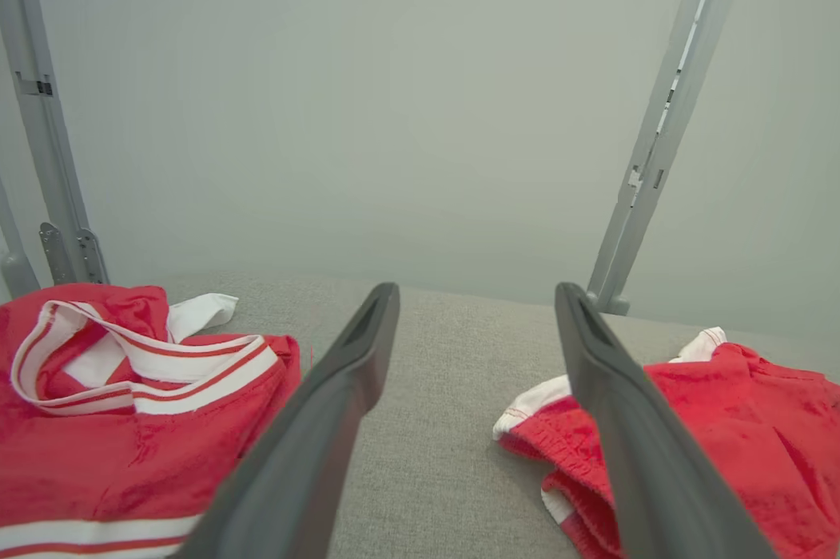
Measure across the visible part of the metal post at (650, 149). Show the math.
Physical size ≈ 7.7 cm
Edge pixels: (634, 144), (674, 157)
Apparent size = √((674 - 634)² + (157 - 144)²) = 42 px
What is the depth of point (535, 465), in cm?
25.2
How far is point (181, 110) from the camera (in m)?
0.63
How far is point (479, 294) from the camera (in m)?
0.80
